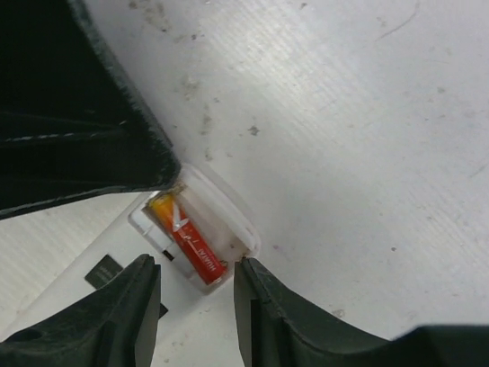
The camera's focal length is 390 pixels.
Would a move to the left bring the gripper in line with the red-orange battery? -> Yep.
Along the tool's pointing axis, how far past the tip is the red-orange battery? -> 2.3 centimetres.
